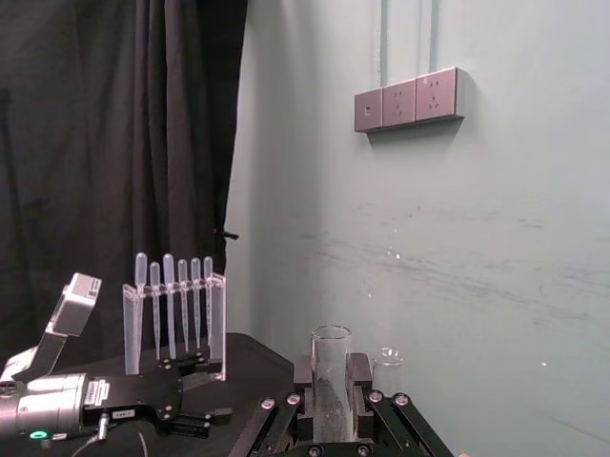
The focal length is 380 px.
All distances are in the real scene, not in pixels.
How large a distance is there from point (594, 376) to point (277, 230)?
92.0cm

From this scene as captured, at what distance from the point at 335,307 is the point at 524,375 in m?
0.514

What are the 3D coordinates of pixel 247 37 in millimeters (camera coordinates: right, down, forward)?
(-222, -716, 1354)

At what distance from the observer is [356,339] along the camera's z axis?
100.8cm

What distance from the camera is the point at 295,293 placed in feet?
4.008

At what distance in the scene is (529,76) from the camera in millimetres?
631

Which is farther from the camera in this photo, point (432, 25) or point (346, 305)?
point (346, 305)

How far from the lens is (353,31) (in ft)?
3.087

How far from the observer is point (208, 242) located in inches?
39.65

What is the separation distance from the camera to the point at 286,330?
1.279 meters

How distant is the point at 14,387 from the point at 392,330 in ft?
2.427

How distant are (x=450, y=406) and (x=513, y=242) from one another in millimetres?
378

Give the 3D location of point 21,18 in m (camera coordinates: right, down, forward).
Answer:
(-0.777, -0.586, 1.011)

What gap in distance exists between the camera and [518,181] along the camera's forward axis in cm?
65.6

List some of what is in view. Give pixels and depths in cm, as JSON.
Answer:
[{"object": "test tube", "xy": [332, 343], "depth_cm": 15.5}]

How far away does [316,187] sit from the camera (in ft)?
3.608

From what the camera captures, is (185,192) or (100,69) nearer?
(185,192)

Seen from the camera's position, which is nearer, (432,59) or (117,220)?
(432,59)
